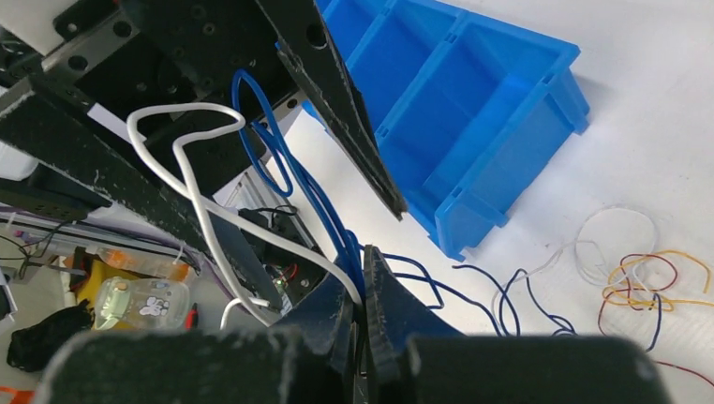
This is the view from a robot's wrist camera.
(1) what depth is the surface at (705,387) at
Answer in inches. Number only.
Solution: 12.4
(2) Estimate how far from the lens the surface at (687,45) is. Answer in inches. Number only.
Solution: 15.7
(3) How far does the surface at (37,369) lie from the point of view of this shot? Answer in inches. Number only.
Solution: 97.6
(4) I'd like to know which is nearer the camera: the surface at (667,305) or the surface at (84,315).
Solution: surface at (667,305)
(5) whats closer to the camera the surface at (573,129) or the surface at (637,258)
Solution: surface at (637,258)
(6) What's the as-the-crow-flies distance from the surface at (37,369) to the surface at (667,305)? Answer in inches. Number only.
Solution: 126.7
